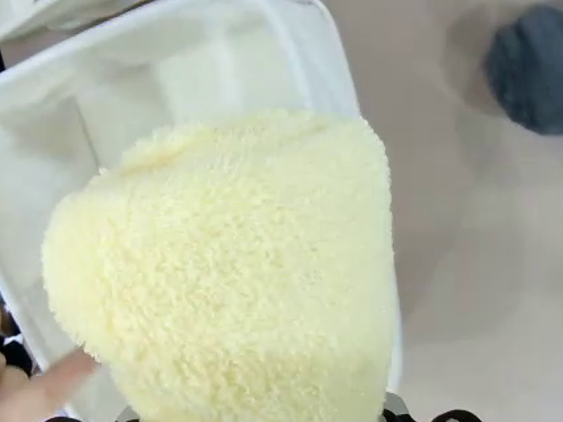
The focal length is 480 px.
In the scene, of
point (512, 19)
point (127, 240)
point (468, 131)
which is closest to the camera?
point (127, 240)

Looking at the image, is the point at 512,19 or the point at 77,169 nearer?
the point at 512,19

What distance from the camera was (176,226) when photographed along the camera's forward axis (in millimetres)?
75

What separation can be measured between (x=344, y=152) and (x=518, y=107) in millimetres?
201

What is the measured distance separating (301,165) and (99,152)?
0.32 meters

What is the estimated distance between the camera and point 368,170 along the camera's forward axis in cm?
8.5

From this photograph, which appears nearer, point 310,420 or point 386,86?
point 310,420

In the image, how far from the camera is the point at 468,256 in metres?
0.34

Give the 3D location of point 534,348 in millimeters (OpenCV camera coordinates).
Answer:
(211, 111, 347)

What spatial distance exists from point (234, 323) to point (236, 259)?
11 millimetres

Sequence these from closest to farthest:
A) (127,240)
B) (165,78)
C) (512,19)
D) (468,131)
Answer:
(127,240) → (512,19) → (468,131) → (165,78)

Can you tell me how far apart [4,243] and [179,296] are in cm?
25.1

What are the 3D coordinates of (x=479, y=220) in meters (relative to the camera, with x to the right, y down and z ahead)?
(0.142, 0.006, 0.324)

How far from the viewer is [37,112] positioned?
0.985 ft

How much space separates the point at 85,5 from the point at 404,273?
0.975ft

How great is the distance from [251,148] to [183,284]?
2.7cm

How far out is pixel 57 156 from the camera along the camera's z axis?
323 millimetres

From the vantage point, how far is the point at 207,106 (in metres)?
0.34

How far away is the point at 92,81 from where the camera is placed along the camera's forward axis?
1.049ft

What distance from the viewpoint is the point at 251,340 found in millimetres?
78

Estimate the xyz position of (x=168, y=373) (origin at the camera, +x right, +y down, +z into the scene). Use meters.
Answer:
(-0.020, 0.028, 0.078)

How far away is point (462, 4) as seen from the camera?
0.903 ft

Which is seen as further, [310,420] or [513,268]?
[513,268]
